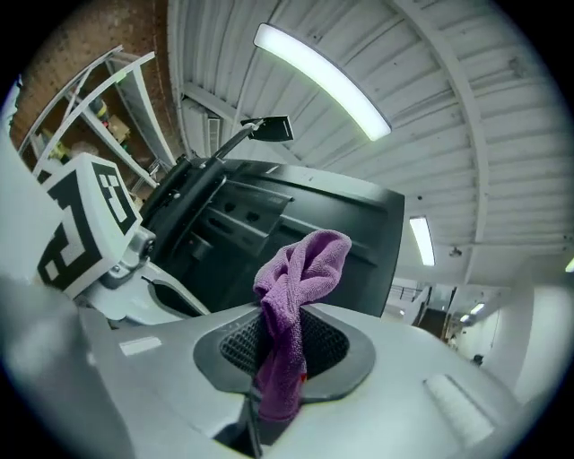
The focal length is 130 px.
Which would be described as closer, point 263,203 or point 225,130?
point 263,203

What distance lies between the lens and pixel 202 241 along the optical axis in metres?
0.316

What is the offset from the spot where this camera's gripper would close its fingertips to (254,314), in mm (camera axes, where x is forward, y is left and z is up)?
(-31, 14, 1)

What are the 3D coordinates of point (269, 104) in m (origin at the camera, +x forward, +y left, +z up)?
(1.302, 0.220, 1.548)

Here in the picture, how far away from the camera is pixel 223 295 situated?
0.253 meters

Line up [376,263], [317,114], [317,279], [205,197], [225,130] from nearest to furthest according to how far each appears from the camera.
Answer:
1. [317,279]
2. [376,263]
3. [205,197]
4. [317,114]
5. [225,130]

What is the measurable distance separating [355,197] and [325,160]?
171.6cm

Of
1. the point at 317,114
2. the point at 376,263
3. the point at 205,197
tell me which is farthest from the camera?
the point at 317,114

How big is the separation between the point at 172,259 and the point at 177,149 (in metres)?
3.267

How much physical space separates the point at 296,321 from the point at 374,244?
0.243m

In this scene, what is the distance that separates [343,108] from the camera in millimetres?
1025

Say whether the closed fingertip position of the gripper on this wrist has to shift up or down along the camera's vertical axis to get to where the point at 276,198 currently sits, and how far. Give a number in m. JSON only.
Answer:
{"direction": "up", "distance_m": 0.111}

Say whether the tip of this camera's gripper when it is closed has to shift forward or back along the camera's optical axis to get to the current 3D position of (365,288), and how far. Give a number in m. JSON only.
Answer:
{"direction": "forward", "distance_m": 0.109}

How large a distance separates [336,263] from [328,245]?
0.058ft

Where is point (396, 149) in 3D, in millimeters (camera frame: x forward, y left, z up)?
(1073, -1155, 858)

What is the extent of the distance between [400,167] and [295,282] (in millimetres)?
1867

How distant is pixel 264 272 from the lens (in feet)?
0.334

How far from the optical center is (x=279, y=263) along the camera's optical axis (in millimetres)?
106

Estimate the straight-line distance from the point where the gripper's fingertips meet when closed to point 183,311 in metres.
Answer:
0.110

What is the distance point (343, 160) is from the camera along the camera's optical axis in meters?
1.593

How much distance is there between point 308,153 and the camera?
176.7cm

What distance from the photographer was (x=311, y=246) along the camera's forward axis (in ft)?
0.386

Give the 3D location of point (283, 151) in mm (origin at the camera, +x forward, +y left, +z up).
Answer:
(1846, 53, 1181)

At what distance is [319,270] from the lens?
0.346ft

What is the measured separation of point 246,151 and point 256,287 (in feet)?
9.197

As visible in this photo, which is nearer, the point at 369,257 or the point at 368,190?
the point at 369,257
